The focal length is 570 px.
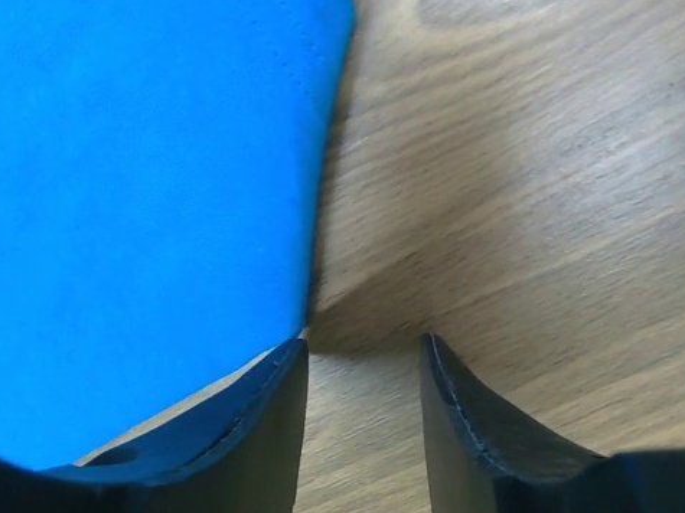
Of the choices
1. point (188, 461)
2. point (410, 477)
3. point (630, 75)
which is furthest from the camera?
point (410, 477)

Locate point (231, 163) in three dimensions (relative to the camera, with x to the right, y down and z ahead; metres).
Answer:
(-0.027, -0.022, 0.141)

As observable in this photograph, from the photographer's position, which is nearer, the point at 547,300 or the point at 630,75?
the point at 630,75

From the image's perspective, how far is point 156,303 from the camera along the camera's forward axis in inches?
6.30

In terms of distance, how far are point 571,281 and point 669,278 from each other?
2.3cm

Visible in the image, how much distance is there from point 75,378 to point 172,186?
7.2 centimetres

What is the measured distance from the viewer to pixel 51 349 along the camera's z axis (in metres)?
0.17

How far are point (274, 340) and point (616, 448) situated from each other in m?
0.10

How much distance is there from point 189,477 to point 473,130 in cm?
9.6

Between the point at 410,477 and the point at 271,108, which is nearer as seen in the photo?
the point at 271,108

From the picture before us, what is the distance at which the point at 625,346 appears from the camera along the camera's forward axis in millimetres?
138

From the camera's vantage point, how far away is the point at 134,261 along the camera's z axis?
0.16 m

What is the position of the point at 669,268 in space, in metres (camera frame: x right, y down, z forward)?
(0.078, 0.003, 0.129)

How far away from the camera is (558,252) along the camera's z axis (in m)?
0.13

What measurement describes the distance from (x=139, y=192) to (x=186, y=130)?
0.85 inches

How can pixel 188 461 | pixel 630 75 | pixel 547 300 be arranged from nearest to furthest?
pixel 188 461 → pixel 630 75 → pixel 547 300

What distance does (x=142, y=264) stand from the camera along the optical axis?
0.16 metres

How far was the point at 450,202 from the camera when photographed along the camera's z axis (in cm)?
13.5

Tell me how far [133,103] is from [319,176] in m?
0.05

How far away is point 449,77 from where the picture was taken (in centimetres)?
12.5

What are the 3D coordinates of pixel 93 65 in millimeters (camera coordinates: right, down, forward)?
(-59, -45, 141)

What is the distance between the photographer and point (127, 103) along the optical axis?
0.14m

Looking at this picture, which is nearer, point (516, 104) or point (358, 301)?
point (516, 104)
